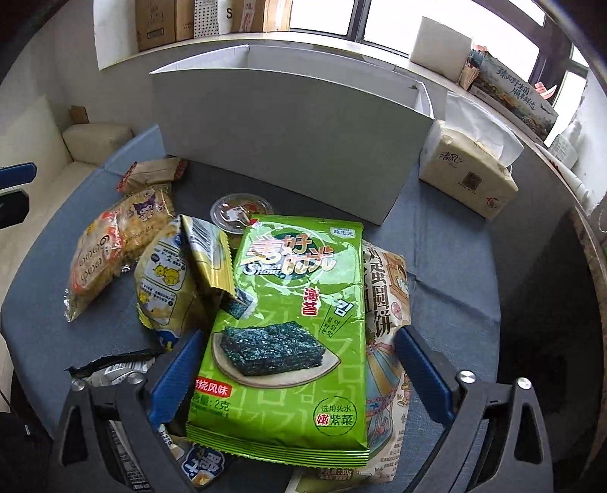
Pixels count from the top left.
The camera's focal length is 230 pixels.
Could you estimate how far the spot at x=277, y=129 is from the camera? Answer in inches.
Answer: I'd estimate 6.9 inches.
Which would the camera see as farther away: the spot at x=422, y=169 or the spot at x=209, y=268?
Answer: The spot at x=422, y=169 is further.
i need the depth for the spot at x=233, y=344
Answer in inches.
Answer: It's roughly 3.7 inches from the lens.
Of the spot at x=241, y=255 and the spot at x=476, y=365, which one is farther from the camera?
Answer: That's the spot at x=476, y=365.
From the camera, how far is the spot at x=184, y=178? Answer in inches.
Answer: 9.0 inches, roughly.
